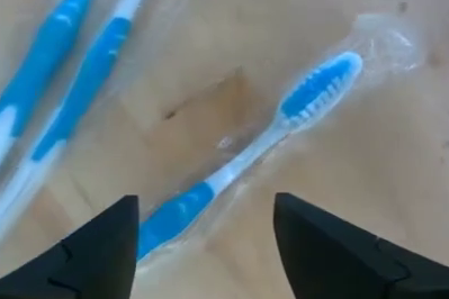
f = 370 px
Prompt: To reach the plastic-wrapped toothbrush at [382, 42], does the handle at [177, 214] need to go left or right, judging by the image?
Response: right

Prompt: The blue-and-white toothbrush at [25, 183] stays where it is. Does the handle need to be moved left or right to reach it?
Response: left

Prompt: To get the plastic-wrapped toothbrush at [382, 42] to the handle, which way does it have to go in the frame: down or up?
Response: down

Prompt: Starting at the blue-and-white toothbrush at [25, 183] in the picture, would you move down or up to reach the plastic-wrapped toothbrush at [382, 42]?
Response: up

